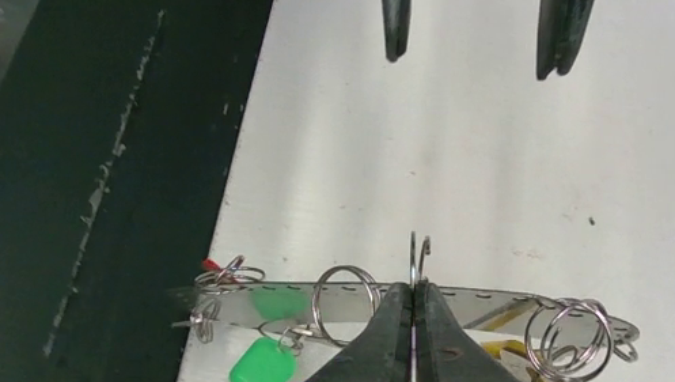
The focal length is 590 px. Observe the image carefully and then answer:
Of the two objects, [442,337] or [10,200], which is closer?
[442,337]

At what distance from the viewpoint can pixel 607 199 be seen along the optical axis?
15.98 inches

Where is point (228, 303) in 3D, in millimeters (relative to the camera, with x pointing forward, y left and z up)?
(312, 55, -59)

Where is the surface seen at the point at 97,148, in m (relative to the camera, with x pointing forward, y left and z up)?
(0.349, 0.131, 0.023)

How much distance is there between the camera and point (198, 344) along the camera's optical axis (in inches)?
12.44

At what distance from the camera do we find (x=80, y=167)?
34.3 cm

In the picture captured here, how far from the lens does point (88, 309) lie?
31.3 cm

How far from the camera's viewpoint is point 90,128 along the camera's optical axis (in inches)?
13.89

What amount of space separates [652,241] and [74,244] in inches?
14.70

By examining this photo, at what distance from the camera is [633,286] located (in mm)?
381

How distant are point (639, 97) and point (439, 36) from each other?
0.175m

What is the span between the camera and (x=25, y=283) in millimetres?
313

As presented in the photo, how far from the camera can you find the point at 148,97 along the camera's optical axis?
36.8 cm

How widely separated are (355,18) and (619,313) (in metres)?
0.275

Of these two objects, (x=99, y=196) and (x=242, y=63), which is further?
(x=242, y=63)

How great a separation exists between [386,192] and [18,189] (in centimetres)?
20.1

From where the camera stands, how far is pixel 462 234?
371 millimetres

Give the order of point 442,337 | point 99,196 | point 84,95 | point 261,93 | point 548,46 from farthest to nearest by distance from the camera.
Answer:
point 261,93 → point 84,95 → point 99,196 → point 548,46 → point 442,337

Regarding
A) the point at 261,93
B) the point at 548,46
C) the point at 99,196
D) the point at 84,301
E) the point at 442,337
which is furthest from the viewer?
the point at 261,93

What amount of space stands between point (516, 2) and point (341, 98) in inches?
7.16

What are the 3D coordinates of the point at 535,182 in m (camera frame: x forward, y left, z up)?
(0.399, -0.140, 0.006)

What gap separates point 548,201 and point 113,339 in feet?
0.922

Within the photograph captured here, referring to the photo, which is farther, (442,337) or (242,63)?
(242,63)
